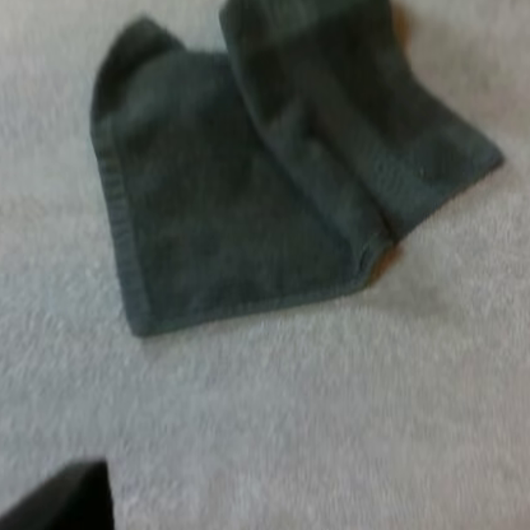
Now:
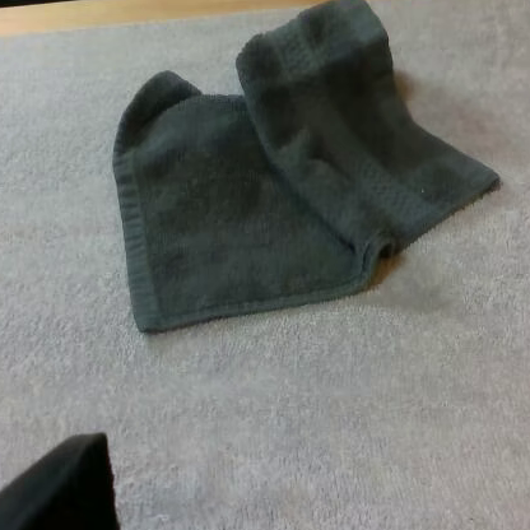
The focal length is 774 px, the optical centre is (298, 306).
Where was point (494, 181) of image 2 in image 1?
[498, 160]
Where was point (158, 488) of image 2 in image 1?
[163, 507]
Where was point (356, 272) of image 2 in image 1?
[352, 270]
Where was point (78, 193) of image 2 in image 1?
[56, 156]
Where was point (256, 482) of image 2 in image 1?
[257, 503]
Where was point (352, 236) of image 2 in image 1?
[349, 236]
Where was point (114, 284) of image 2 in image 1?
[102, 276]
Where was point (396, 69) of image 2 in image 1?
[395, 1]
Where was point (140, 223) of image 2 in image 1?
[125, 205]
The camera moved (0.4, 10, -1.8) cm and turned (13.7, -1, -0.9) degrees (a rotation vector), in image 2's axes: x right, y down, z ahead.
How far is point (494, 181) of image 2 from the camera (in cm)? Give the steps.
Same point in image 1: (498, 160)
Lens distortion: small
Without the rotation = (498, 160) rotated by (-13.7, 1, 0.9) degrees = (510, 350)
Parallax in y = 350 - 181 = 169 px
Pixels from centre = 350 - 306 = 44 px
Depth = (focal length * move down - pixels from centre * move ahead) / parallax = (774 * 10 - 44 * (-1.8)) / 169 = (7740 - (-79.2)) / 169 = 7819.2 / 169 = 46.3 cm
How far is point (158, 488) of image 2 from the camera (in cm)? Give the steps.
Same point in image 1: (163, 507)
Lens distortion: small
Without the rotation = (163, 507) rotated by (-13.7, 1, 0.9) degrees = (159, 719)
Parallax in y = 719 - 488 = 231 px
Pixels from centre = 719 - 306 = 413 px
Depth = (focal length * move down - pixels from centre * move ahead) / parallax = (774 * 10 - 413 * (-1.8)) / 231 = (7740 - (-743.4)) / 231 = 8483.4 / 231 = 36.7 cm
